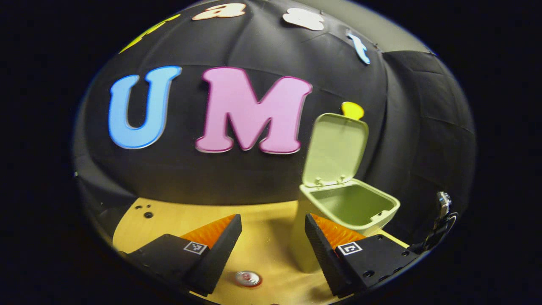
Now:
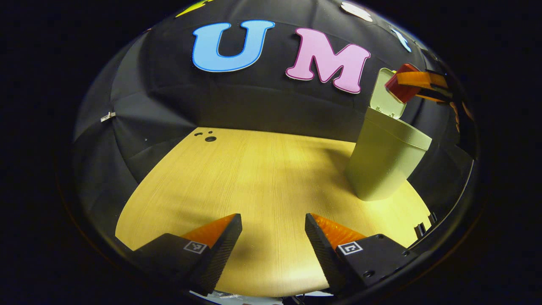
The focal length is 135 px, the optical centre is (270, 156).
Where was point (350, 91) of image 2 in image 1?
[285, 152]
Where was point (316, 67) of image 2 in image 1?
[234, 130]
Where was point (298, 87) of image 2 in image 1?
[217, 160]
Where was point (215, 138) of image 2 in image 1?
[152, 214]
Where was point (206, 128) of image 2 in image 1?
[146, 201]
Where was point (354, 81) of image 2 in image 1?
[290, 137]
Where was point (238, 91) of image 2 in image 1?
[156, 169]
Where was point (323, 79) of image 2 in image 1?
[246, 146]
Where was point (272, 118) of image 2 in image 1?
[198, 194]
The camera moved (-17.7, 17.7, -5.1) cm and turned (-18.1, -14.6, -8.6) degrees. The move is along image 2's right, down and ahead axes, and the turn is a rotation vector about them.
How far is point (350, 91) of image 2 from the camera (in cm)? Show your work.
In image 1: (285, 152)
Lens distortion: too large to triangulate
Estimated depth ≈ 45.4 cm
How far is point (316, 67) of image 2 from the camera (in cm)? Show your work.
In image 1: (234, 130)
Lens distortion: too large to triangulate
Estimated depth ≈ 41.0 cm
